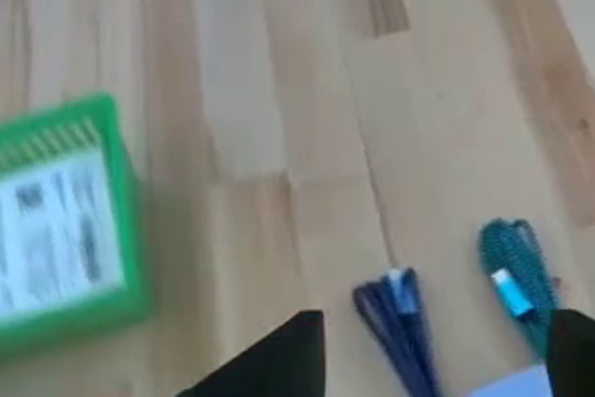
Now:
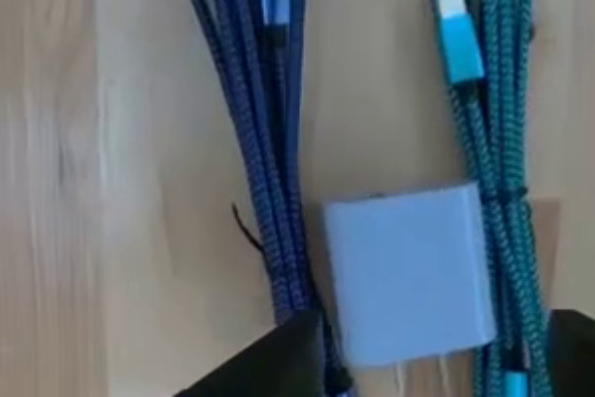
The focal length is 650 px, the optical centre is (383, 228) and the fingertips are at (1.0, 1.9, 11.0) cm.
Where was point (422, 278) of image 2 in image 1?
out of view
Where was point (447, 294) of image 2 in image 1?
out of view
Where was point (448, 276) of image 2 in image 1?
out of view
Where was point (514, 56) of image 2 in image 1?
[544, 292]
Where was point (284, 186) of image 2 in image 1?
out of view
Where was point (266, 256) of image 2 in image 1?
out of view
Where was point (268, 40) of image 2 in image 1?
[408, 322]
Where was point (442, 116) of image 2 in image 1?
[516, 337]
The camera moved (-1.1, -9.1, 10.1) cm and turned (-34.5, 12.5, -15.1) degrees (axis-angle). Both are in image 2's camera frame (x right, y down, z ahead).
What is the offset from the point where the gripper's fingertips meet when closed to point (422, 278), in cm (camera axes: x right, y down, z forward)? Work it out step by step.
Same point in image 1: out of view, so can't triangulate
Depth: about 16.8 cm
Right of the camera = (x - centre x) * depth / focal length = (422 - 383) * 16.8 / 650 = 1.0 cm
Down from the camera = (y - centre y) * depth / focal length = (278 - 228) * 16.8 / 650 = 1.3 cm
From the fingertips = (right, down, depth) - fingertips = (1.0, 1.3, 16.8) - (1.0, 1.9, 11.0) = (0.0, -0.6, 5.8) cm
Would closing now pinch that exact spot? no
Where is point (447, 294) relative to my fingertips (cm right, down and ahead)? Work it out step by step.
Same point in image 1: out of view, so can't triangulate
Depth: about 17.0 cm
Right of the camera = (x - centre x) * depth / focal length = (447 - 383) * 17.0 / 650 = 1.7 cm
Down from the camera = (y - centre y) * depth / focal length = (294 - 228) * 17.0 / 650 = 1.7 cm
From the fingertips = (right, down, depth) - fingertips = (1.7, 1.7, 17.0) - (1.0, 1.9, 11.0) = (0.7, -0.2, 6.0) cm
Would closing now pinch that exact spot? no
